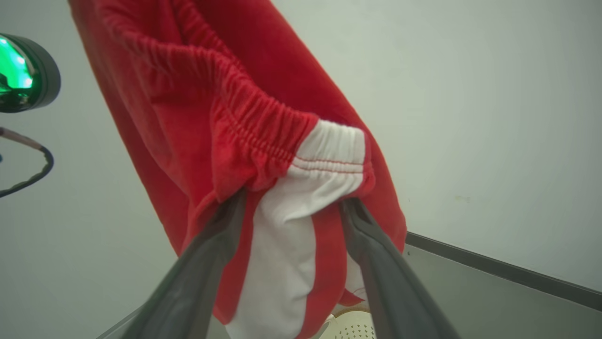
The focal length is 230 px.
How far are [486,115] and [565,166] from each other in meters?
0.154

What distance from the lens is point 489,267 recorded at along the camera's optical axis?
0.568 metres

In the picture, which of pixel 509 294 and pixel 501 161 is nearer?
pixel 501 161

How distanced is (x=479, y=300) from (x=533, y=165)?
0.331 metres

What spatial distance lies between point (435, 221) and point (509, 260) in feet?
0.575

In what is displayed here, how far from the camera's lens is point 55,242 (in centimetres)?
50.9

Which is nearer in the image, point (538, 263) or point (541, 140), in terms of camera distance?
point (541, 140)

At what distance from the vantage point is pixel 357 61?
574 millimetres

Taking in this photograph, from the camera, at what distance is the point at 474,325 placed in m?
0.495

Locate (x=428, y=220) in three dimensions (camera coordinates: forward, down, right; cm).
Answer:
(64.1, 9.5, 34.7)

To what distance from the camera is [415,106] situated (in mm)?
523

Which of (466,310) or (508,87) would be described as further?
(466,310)

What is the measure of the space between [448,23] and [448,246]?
0.525m

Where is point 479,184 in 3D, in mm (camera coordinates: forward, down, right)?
(500, -4, 385)

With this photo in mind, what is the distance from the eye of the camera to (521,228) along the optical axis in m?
0.479

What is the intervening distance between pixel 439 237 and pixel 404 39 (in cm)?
50.4

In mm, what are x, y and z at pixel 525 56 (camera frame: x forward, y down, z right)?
(354, -207, 354)

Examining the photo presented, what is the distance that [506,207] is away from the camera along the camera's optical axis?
48.1 cm

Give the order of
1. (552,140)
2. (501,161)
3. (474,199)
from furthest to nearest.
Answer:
(474,199)
(501,161)
(552,140)

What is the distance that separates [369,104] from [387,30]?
0.166m

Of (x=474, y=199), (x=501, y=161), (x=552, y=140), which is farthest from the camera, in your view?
(x=474, y=199)

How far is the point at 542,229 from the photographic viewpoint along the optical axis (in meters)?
0.448

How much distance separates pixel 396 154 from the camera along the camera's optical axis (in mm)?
618
